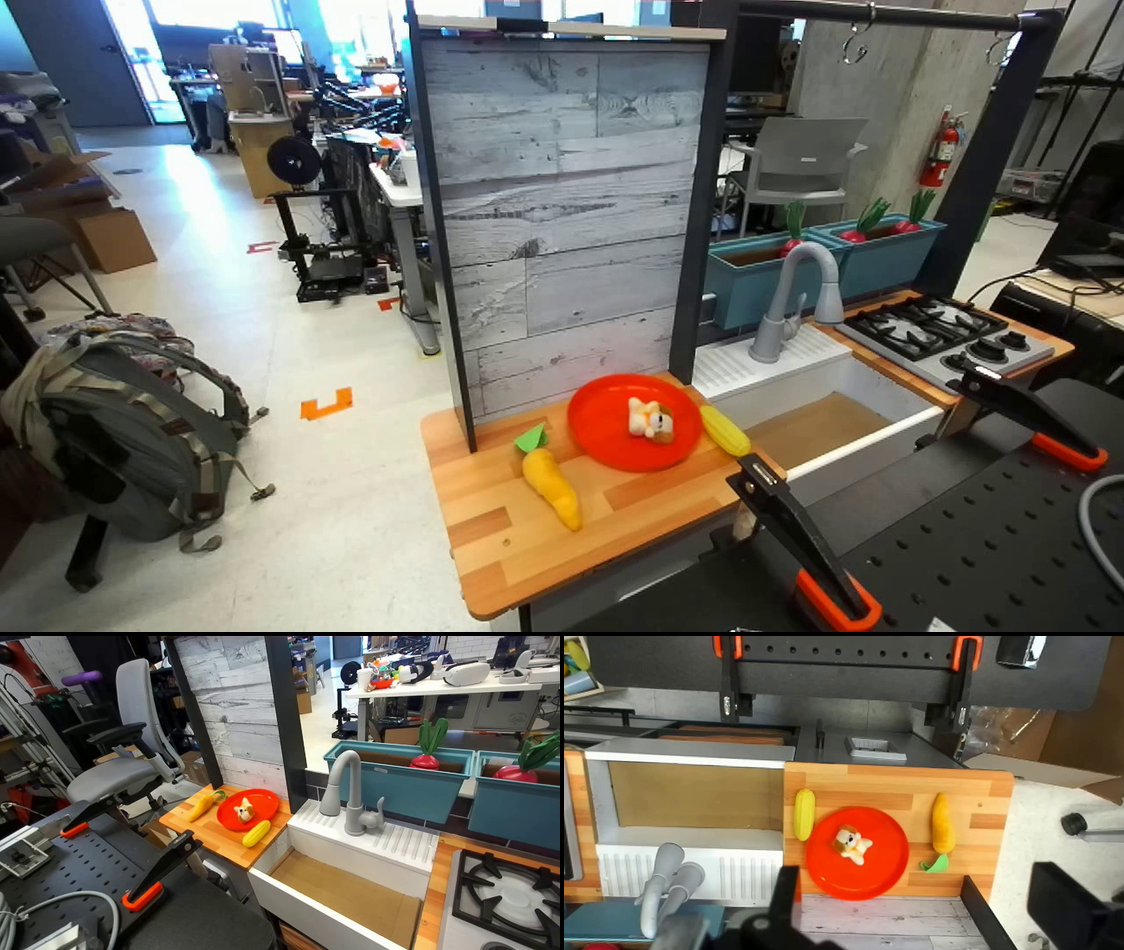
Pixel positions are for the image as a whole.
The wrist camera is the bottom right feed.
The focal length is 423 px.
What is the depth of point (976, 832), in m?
0.732
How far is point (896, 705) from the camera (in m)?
1.210
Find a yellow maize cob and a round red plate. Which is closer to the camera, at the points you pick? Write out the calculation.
Yellow maize cob: at (804, 814), depth ≈ 67.0 cm
Round red plate: at (874, 879), depth ≈ 73.8 cm
Comparison: 67.0 < 73.8
Closer: yellow maize cob
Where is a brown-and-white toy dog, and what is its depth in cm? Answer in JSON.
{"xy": [850, 843], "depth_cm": 68.7}
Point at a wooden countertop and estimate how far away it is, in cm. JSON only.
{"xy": [977, 792], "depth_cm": 71.0}
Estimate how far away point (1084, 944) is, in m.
0.128
